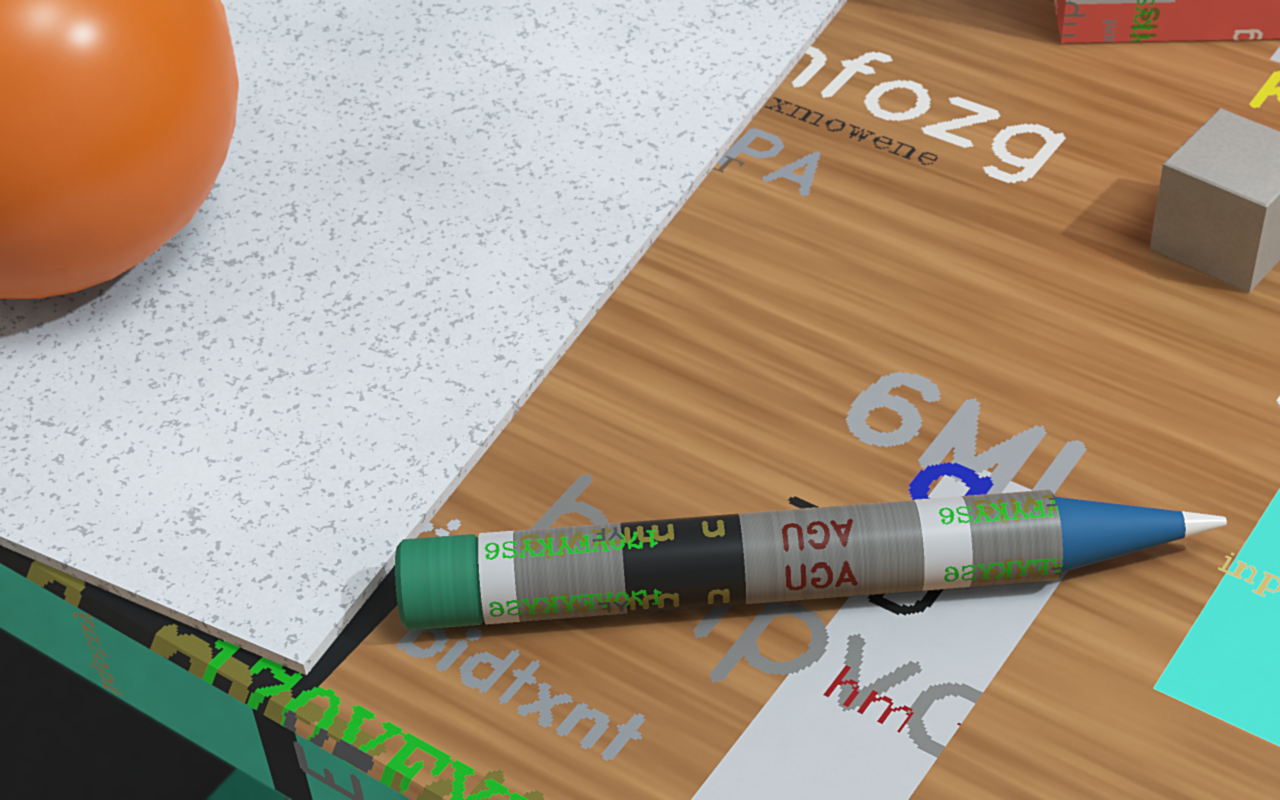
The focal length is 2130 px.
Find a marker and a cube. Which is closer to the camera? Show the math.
Marker: pixel (769, 556), depth ≈ 34.7 cm
Cube: pixel (1222, 201), depth ≈ 39.8 cm
Depths: 34.7 < 39.8
Answer: marker
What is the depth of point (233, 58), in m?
0.405
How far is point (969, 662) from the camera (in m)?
0.346
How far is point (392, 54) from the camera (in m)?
0.472
